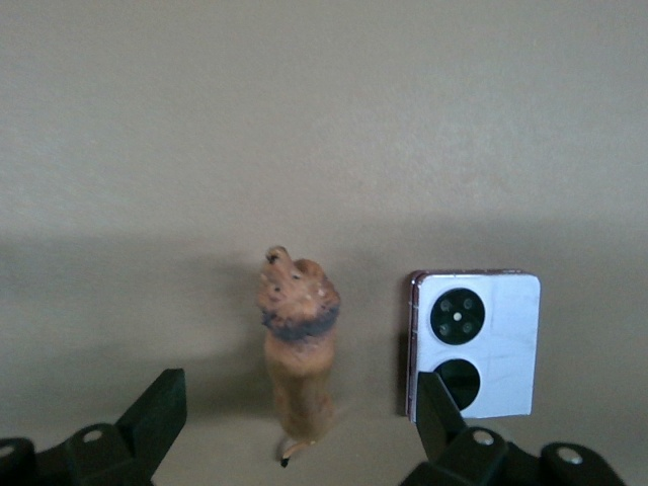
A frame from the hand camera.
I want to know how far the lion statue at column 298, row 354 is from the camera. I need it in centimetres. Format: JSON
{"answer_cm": 15.5}

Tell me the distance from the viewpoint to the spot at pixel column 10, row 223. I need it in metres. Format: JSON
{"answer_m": 0.191}

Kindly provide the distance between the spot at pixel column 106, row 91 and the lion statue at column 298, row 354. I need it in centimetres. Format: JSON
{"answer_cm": 15.8}

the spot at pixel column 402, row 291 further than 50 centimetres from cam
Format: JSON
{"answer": false}

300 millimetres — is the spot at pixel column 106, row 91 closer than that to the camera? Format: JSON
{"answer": true}

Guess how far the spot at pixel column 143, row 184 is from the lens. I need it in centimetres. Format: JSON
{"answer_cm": 19.8}

